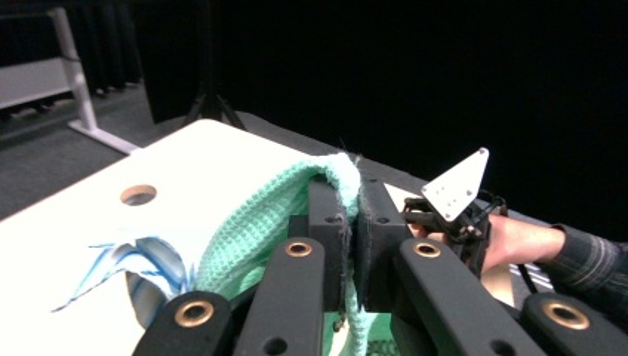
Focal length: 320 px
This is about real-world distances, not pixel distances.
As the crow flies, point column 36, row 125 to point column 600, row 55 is 94.0 inches.
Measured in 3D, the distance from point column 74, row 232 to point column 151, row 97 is 53.1 inches.
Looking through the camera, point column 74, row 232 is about 15.3 inches away.
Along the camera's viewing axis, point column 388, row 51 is 42.0 inches out.
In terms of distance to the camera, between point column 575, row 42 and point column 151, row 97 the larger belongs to point column 151, row 97.
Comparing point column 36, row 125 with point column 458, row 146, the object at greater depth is point column 36, row 125.
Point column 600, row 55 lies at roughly 30.8 inches from the camera.
